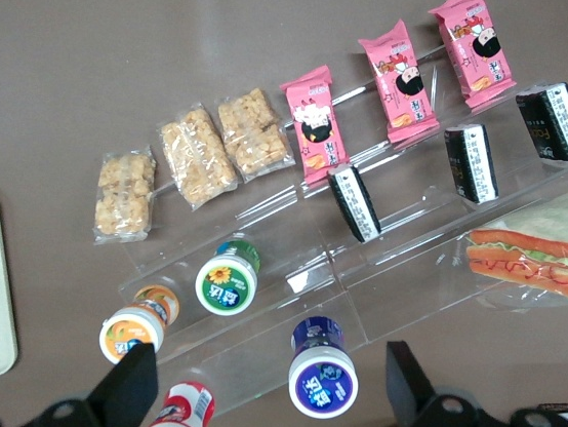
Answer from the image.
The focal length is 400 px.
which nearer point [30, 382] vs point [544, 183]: point [544, 183]
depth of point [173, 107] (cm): 51
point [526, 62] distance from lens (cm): 48
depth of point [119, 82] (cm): 50
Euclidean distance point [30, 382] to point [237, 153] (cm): 45
